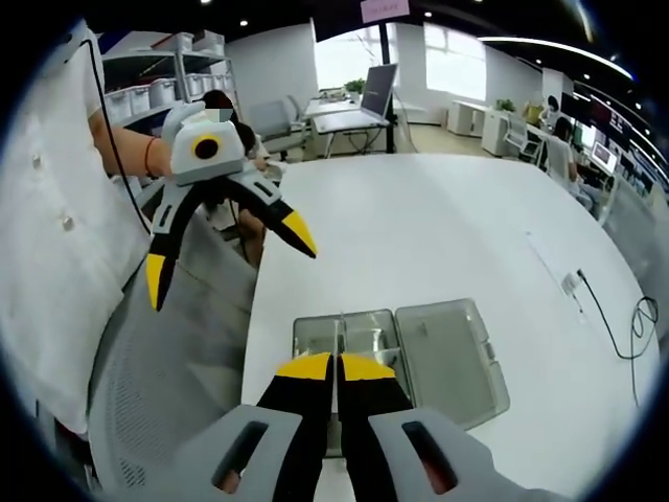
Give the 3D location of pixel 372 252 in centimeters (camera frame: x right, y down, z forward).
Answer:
(6.5, -0.5, 38.3)

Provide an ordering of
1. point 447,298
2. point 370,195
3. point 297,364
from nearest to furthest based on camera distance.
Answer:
point 297,364
point 447,298
point 370,195

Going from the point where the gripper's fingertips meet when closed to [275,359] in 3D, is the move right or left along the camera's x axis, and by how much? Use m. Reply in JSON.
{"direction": "left", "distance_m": 0.083}

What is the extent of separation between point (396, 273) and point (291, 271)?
175 mm

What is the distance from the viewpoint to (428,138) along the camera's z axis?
3301 mm

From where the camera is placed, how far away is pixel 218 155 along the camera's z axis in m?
0.175

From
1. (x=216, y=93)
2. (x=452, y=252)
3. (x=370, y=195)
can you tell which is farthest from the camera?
(x=216, y=93)

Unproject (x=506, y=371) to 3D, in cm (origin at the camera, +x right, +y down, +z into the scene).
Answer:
(22.9, 15.6, 19.8)

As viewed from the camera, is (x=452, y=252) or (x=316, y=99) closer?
(x=452, y=252)

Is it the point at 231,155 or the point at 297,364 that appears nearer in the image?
the point at 297,364

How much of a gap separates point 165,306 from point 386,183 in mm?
558

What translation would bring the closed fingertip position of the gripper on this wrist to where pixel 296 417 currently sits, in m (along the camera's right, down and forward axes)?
(-0.016, -0.013, -0.073)

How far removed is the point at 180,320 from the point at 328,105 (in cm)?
272.8

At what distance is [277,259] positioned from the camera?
1.292ft

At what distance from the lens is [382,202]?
49.6 centimetres

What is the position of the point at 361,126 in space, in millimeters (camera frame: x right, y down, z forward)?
(93, -467, 697)

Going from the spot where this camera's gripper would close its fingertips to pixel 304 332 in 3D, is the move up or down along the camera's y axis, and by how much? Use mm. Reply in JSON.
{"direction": "down", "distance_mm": 34}

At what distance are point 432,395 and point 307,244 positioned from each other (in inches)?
8.15

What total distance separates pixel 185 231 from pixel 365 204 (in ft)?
1.233

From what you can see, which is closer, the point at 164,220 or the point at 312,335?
the point at 164,220

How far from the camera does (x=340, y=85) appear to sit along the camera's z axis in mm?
3425

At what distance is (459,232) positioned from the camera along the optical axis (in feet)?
1.311

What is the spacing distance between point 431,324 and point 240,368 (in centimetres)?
26.5

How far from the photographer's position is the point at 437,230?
409 mm

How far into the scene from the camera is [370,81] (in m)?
0.769

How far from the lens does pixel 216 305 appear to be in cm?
29.1

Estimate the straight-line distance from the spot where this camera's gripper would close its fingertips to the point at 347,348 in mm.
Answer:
145
